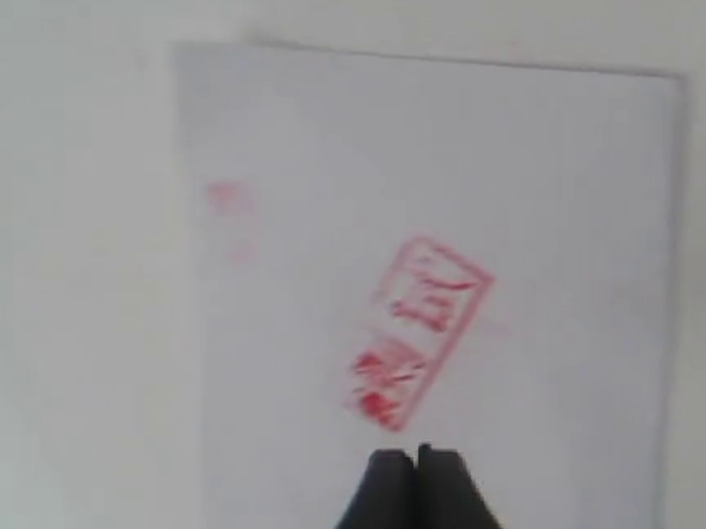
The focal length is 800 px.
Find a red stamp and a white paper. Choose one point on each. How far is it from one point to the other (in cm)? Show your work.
Red stamp: at (432, 289), depth ≈ 16.8 cm
White paper: at (330, 159), depth ≈ 15.8 cm
Offset in the image plane ≈ 3.3 cm
Depth offset = 16.8 - 15.8 = 1.0 cm
Total distance = sqrt(offset in the image plane^2 + depth offset^2) = sqrt(3.3^2 + 1.0^2) = 3.4 cm
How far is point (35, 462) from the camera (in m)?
0.153
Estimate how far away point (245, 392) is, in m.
0.161
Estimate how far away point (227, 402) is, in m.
0.161
